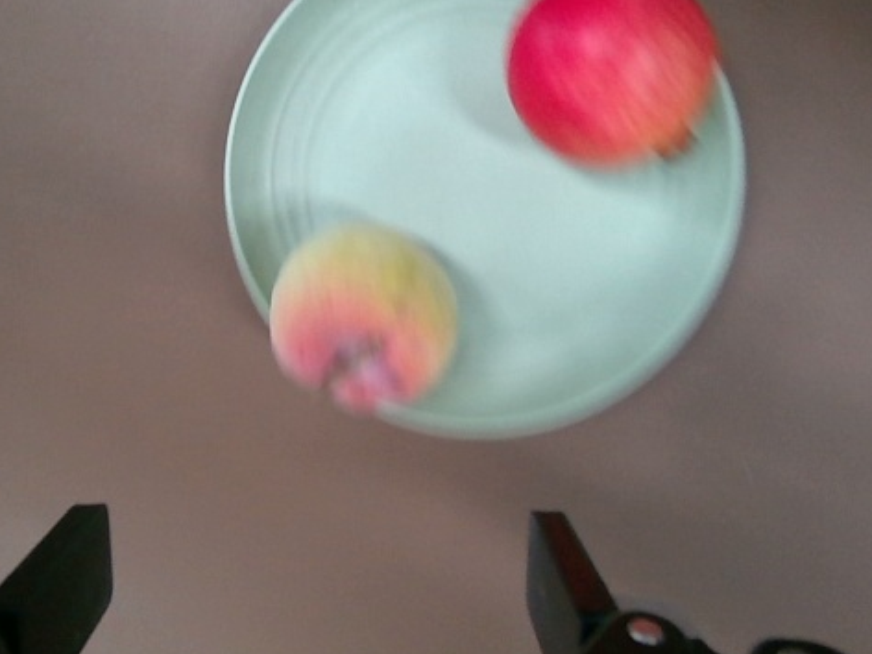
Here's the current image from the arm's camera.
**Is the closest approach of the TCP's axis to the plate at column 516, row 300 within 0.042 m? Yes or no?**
No.

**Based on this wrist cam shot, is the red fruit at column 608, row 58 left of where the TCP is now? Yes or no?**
No.

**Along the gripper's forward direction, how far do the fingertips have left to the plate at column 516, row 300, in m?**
0.183 m.

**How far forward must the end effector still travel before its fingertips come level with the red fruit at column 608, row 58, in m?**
0.109 m.

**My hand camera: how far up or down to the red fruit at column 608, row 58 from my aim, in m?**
Up by 0.123 m.

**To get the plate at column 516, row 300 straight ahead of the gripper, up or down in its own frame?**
Up.

